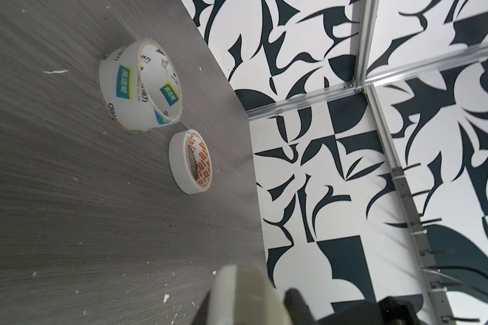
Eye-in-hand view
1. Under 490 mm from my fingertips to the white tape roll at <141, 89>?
yes
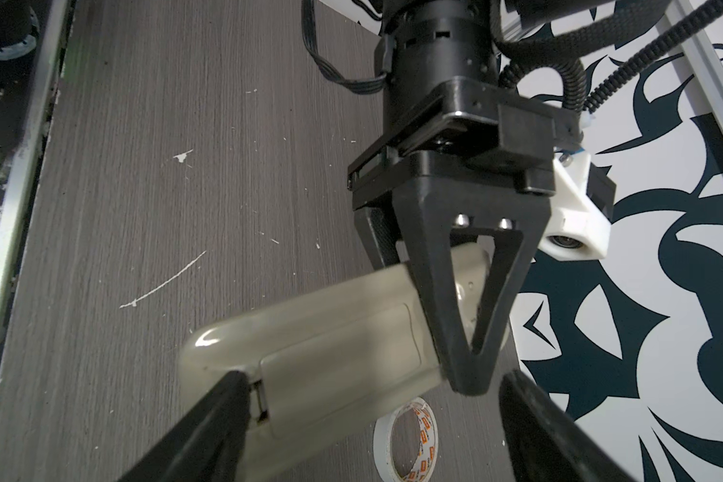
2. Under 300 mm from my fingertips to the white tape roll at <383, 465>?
no
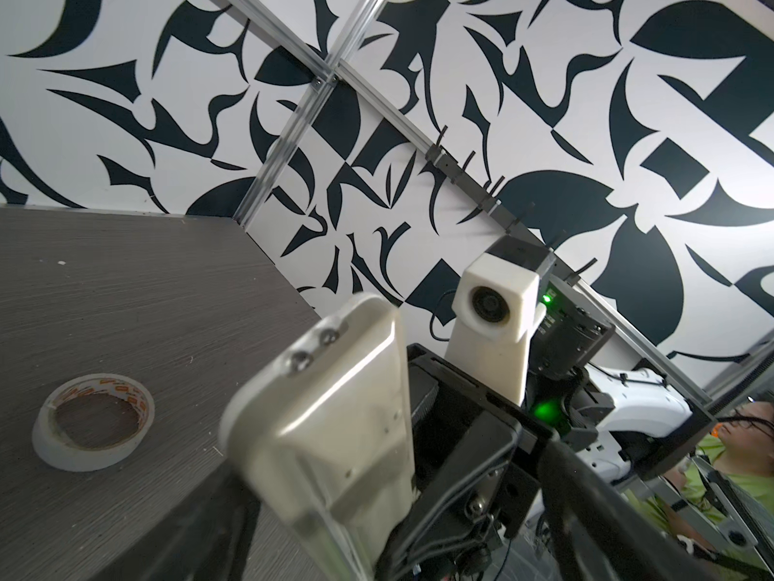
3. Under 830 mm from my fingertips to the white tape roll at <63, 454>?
yes
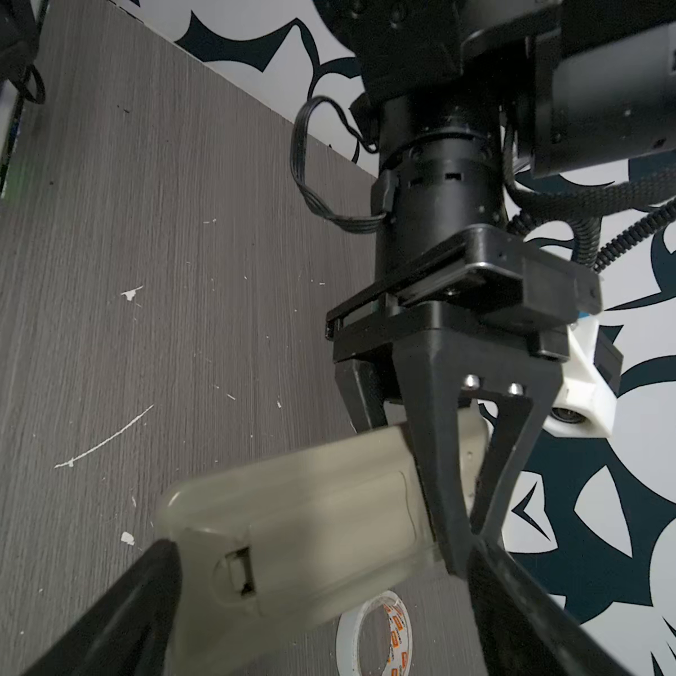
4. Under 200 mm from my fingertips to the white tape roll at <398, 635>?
no
